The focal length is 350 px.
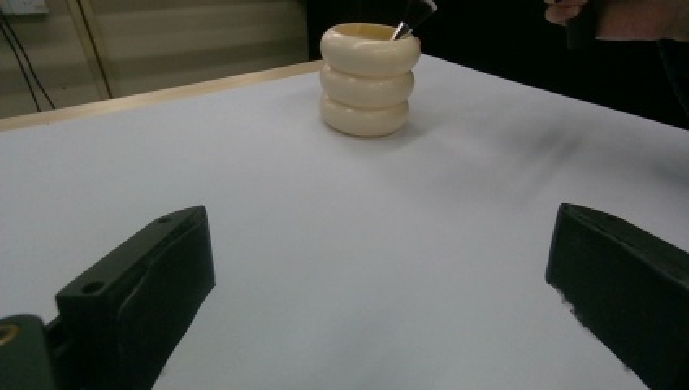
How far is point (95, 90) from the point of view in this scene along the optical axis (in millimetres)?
1314

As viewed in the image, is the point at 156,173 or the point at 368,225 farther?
the point at 156,173

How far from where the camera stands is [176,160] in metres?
0.319

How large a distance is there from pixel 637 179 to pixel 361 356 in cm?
34.1

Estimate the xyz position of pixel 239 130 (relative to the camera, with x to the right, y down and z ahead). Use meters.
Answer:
(-0.112, -0.069, 0.375)

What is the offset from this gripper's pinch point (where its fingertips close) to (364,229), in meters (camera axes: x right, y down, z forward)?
(0.005, 0.018, 0.147)

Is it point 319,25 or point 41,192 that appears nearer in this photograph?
point 41,192

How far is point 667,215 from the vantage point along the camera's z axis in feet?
0.987

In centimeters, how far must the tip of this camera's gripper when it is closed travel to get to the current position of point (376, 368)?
10.1

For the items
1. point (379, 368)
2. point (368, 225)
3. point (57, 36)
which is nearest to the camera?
point (379, 368)

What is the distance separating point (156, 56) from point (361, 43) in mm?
1397

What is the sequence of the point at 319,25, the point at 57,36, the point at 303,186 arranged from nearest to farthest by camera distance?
the point at 303,186 → the point at 57,36 → the point at 319,25

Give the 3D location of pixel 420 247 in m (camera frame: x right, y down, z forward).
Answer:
(0.053, 0.037, 0.249)

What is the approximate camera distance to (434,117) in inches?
17.19

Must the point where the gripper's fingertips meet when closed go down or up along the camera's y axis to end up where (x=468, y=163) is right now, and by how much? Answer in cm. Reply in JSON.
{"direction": "up", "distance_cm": 4.0}

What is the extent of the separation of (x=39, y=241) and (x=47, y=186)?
0.069 m

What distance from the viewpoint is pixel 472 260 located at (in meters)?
0.242

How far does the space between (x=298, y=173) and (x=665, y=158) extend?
40.5 centimetres

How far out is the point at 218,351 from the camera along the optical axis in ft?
0.582

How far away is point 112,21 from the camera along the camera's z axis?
4.158 ft

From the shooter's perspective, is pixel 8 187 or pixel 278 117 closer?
pixel 8 187

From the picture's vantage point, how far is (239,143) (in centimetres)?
35.1

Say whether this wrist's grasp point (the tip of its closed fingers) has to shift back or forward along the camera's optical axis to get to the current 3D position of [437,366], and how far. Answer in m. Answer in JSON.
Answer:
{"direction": "forward", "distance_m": 0.066}

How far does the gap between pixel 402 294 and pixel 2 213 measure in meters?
0.283

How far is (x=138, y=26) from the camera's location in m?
1.330

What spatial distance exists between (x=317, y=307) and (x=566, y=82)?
0.908m

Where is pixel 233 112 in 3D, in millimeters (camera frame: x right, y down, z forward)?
(-129, -96, 409)
